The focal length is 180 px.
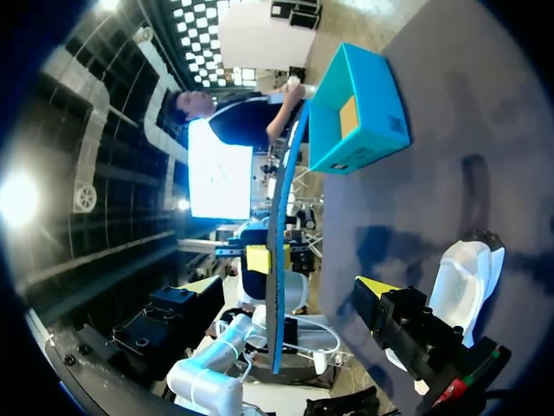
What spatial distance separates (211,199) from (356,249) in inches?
60.57

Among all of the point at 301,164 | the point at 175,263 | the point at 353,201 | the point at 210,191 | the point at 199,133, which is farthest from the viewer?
the point at 175,263

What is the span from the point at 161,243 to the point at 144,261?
932 mm

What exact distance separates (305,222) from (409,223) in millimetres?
3464

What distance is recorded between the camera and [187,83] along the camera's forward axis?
15.638ft

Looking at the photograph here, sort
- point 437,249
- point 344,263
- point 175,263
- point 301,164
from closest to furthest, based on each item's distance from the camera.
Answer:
point 437,249 < point 344,263 < point 301,164 < point 175,263

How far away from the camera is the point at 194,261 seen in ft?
21.110

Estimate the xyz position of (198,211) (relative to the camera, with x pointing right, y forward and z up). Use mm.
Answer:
(-942, 1739, 13)

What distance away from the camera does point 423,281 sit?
0.275m

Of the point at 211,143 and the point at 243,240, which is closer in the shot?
the point at 243,240

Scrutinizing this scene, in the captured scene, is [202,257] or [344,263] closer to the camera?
[344,263]

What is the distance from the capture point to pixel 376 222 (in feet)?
1.542

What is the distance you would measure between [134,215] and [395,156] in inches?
224.05

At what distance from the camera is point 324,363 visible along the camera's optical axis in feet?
4.652

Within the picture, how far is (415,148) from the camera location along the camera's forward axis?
308mm

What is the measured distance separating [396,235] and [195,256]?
24.462 feet

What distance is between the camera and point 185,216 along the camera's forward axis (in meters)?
6.145

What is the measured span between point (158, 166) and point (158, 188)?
27.00 inches

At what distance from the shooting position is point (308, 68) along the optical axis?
3.988 meters

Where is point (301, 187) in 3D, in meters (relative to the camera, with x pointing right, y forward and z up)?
(0.301, 4.341, 0.611)

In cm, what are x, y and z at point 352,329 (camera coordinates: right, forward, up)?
(22.1, 51.3, -40.5)

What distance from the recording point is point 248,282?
10.30 inches

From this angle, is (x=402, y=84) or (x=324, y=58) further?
(x=324, y=58)
